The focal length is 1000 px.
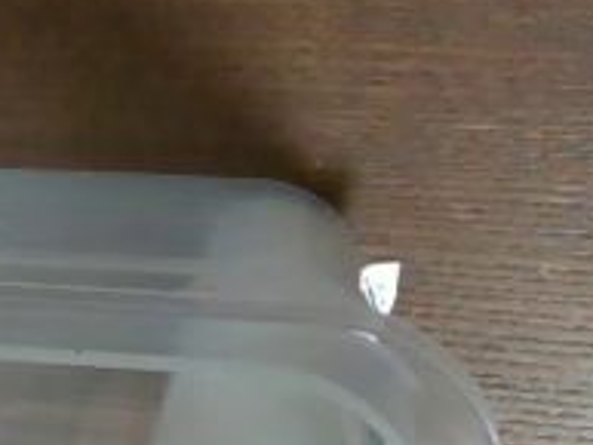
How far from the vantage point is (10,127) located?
191mm

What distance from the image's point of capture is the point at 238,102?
0.618 feet

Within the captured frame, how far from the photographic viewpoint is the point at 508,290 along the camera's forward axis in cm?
19.8

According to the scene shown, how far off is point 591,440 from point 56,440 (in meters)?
0.11

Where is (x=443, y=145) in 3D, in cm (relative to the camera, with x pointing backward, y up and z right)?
(-19.0, 1.4, 2.7)

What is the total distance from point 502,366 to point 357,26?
0.07 metres

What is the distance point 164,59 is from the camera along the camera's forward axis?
0.19 m

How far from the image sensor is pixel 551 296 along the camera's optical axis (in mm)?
198

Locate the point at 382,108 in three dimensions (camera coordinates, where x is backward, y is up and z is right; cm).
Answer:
(-18.8, 2.1, 1.6)

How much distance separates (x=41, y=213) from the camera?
0.603 ft

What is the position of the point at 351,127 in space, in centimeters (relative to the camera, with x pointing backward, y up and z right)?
(-18.9, 1.8, 1.0)

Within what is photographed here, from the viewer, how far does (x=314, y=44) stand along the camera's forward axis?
0.18 m

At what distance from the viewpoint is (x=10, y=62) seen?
0.615 feet

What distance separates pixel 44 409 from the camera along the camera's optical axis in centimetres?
20.7
